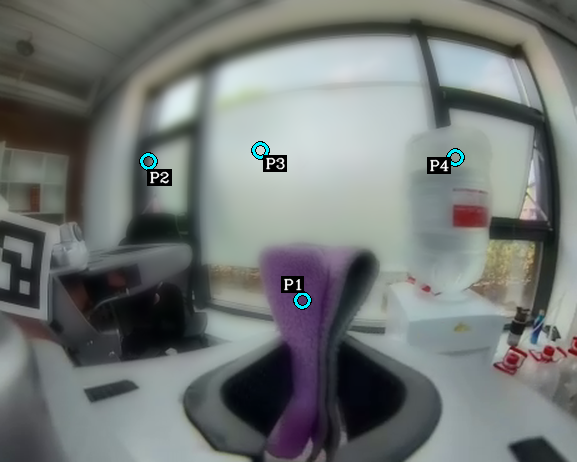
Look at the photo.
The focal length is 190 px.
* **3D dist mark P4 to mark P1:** 51.8 centimetres.
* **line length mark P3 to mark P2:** 143.3 centimetres.
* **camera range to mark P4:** 34.3 centimetres.
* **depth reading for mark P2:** 178.3 centimetres.
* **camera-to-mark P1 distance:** 8.8 centimetres.
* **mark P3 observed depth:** 127.2 centimetres.
